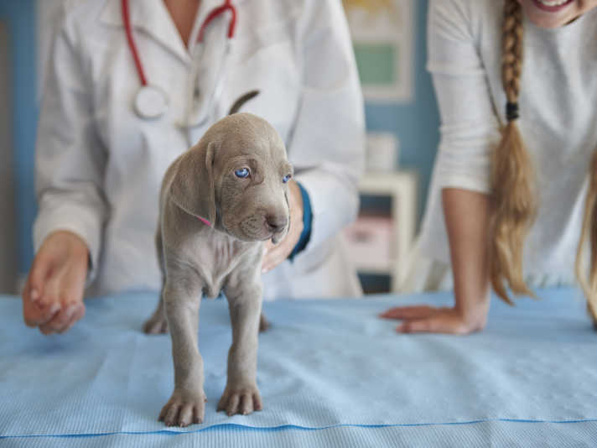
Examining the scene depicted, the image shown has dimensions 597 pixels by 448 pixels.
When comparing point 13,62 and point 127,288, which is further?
point 13,62

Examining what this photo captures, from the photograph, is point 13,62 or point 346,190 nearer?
point 346,190

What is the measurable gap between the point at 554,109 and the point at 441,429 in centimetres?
61

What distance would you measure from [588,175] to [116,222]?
0.93 metres

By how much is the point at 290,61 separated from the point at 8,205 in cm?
258

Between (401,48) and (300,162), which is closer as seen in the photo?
(300,162)

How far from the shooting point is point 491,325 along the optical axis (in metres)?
1.00

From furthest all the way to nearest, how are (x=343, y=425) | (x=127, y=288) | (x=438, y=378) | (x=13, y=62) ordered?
(x=13, y=62)
(x=127, y=288)
(x=438, y=378)
(x=343, y=425)

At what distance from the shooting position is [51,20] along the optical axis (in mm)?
3193

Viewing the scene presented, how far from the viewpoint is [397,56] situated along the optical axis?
11.3ft

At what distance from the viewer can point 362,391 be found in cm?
73

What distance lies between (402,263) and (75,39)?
2.17m

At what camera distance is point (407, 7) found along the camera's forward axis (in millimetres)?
3376

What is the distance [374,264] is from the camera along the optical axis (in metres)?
3.13

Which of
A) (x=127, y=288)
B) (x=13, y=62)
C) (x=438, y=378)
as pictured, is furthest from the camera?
(x=13, y=62)

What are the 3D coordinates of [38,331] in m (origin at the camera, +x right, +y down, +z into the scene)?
(-0.45, 0.19, 0.96)

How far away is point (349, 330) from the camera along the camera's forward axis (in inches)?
37.7

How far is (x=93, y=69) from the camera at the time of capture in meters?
1.16

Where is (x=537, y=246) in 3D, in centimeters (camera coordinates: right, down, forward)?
(48, 4, 113)

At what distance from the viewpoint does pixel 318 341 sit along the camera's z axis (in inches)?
35.8

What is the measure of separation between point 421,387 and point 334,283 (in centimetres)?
66

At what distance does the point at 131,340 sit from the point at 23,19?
305cm

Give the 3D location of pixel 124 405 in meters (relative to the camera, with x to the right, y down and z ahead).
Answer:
(-0.21, 0.22, 0.68)
